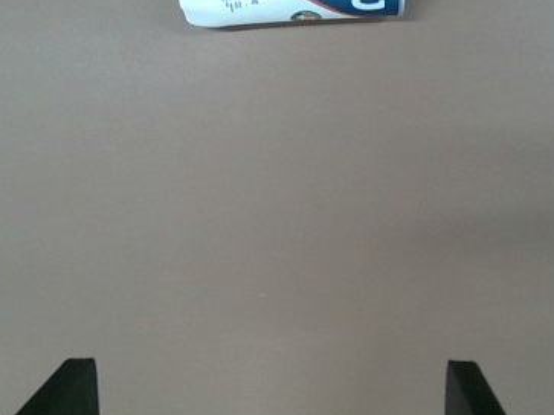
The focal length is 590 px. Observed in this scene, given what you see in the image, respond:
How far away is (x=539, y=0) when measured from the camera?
57.3cm

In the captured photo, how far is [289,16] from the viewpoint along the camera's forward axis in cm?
54.7

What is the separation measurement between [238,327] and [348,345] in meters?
0.124

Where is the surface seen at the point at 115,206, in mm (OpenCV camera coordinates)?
(-176, -1, 659)

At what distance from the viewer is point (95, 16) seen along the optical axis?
2.038 feet

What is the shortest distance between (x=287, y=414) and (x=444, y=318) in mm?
210

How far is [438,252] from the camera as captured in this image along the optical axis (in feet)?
2.079

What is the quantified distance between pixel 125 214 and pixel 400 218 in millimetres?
299

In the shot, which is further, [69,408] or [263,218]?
[263,218]

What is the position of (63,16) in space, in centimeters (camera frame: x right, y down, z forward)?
(-22.5, -20.2, 62.4)

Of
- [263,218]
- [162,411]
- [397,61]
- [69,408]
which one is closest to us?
[69,408]

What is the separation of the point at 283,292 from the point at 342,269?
0.231 ft

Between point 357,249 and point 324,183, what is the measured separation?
0.080 metres

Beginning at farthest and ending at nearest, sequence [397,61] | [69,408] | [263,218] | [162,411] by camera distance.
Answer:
1. [162,411]
2. [263,218]
3. [397,61]
4. [69,408]

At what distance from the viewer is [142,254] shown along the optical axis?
0.667 metres

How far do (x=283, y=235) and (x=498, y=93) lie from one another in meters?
0.272

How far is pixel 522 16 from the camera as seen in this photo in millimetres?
578

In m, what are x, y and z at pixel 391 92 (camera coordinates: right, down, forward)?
(0.120, -0.120, 0.606)

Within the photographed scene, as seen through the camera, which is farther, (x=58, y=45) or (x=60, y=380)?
(x=58, y=45)

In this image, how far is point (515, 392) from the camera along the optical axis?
65.5 cm

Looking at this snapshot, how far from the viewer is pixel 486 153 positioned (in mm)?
608

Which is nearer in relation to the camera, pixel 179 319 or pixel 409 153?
pixel 409 153

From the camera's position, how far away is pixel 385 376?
667 millimetres
